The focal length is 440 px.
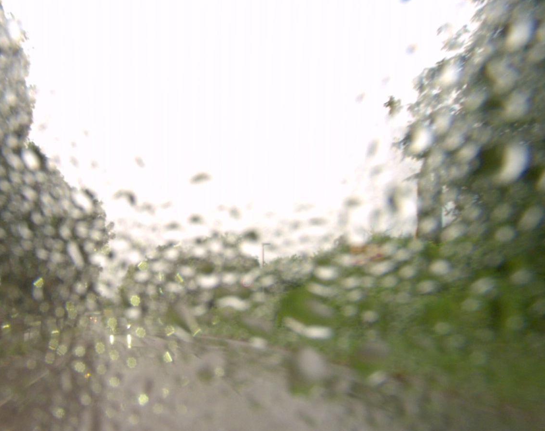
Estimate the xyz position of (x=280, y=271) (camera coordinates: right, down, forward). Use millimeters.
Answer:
(297, 4983, 40874)

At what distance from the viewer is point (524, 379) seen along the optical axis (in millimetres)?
7674

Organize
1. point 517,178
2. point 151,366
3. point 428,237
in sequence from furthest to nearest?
point 428,237 → point 517,178 → point 151,366

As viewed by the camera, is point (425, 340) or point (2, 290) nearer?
point (425, 340)

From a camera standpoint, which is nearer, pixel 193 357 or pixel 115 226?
pixel 193 357

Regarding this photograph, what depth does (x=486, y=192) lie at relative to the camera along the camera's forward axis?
12.8 meters

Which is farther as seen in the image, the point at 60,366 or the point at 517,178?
the point at 517,178

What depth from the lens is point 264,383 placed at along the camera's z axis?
9.07 m

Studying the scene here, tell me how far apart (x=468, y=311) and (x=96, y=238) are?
70.7ft

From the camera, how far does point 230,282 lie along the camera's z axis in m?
60.2

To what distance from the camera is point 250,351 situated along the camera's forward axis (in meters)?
19.1

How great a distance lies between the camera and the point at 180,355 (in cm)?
1422

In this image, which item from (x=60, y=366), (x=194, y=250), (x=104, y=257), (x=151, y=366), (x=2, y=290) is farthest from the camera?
(x=194, y=250)

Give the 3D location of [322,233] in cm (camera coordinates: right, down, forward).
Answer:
(116, 54, 1315)

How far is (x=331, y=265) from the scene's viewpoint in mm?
33452

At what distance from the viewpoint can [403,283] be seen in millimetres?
15137

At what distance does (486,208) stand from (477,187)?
0.71 meters

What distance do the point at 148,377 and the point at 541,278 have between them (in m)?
7.27

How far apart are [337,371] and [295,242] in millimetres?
3816

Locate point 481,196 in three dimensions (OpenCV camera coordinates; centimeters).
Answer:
(477, -29, 1320)

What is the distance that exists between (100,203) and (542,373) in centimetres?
2567

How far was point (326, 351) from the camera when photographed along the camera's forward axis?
12.7m

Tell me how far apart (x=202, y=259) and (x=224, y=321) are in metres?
36.5
